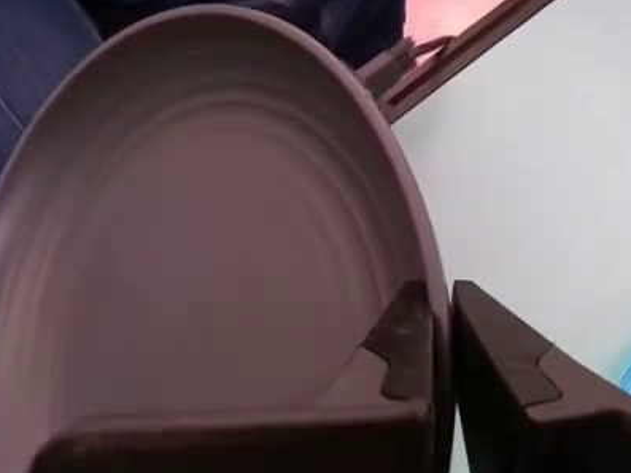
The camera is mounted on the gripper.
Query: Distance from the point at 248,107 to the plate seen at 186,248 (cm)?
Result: 4.3 centimetres
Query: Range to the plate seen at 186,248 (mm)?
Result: 151 millimetres
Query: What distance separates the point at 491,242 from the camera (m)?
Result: 0.275 metres
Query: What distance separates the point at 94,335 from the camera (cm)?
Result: 16.9 centimetres
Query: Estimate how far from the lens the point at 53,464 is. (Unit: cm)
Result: 3.8 centimetres
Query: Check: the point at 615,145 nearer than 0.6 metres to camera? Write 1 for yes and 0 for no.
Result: 1
